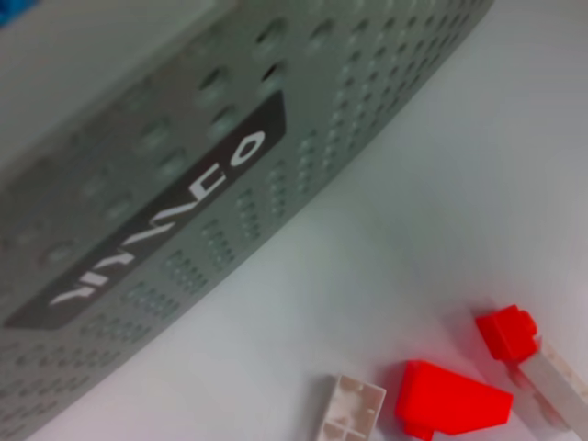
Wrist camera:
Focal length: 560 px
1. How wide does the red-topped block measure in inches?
0.7 inches
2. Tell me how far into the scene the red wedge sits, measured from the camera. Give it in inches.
6.9 inches
